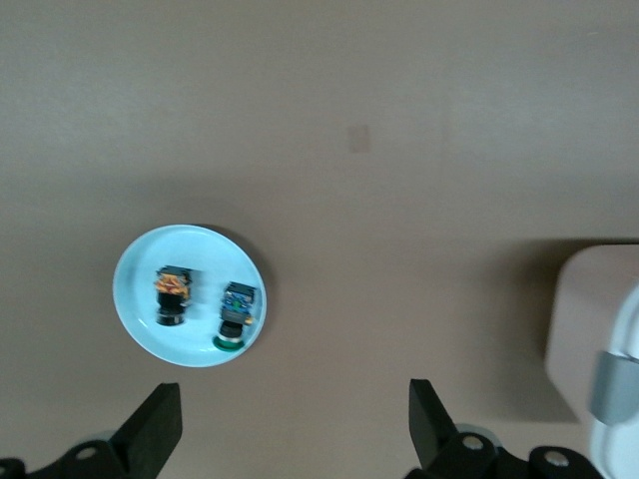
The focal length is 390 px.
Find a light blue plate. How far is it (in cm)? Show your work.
Position in the image: (218, 261)
Opposite edges: (140, 345), (238, 247)
Apparent size = sqrt((238 - 140)^2 + (345 - 247)^2) = 139 px
Real size: about 17.9 cm
Depth = focal length * real size / apparent size = 390 * 17.9 / 139 = 50.2 cm
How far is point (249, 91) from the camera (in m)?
0.424
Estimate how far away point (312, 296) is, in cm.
48.2
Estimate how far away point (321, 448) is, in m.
0.537
